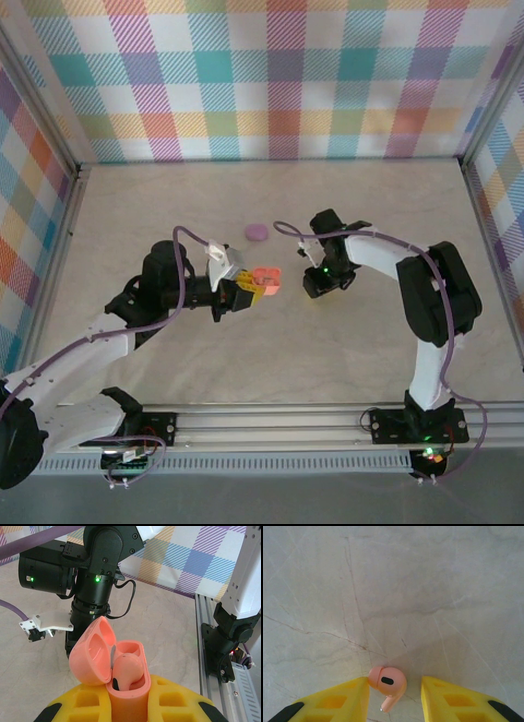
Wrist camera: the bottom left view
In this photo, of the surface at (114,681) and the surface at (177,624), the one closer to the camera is the surface at (114,681).
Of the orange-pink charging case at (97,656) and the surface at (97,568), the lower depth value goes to the orange-pink charging case at (97,656).
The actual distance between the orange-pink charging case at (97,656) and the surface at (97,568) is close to 16 cm.
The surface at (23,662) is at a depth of 32 cm.
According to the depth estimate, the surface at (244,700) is 35 cm from the camera.
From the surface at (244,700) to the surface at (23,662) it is 48 cm.
